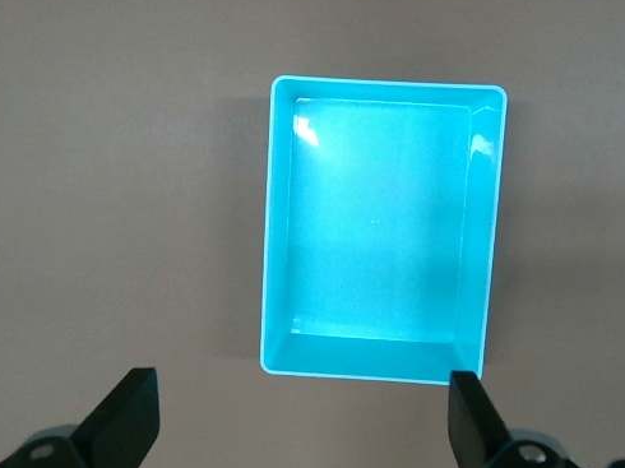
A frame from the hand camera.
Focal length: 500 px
Between the surface at (58, 219) and the surface at (61, 120), the distance is 12.8 centimeters.
Between the surface at (153, 427) and the surface at (318, 385), the lens is nearest to the surface at (153, 427).
The distance between the lens and the surface at (153, 221) is 64.2 centimeters.
From the viewpoint of this photo, the surface at (61, 120) is 63.1 centimeters away.
Measured from the camera, the surface at (348, 83) is 51.1 centimeters away.
The real-world distance between the surface at (153, 427) and the surface at (318, 385) is approximately 52.6 centimeters.
The surface at (58, 219) appears at a camera distance of 65.1 centimeters.
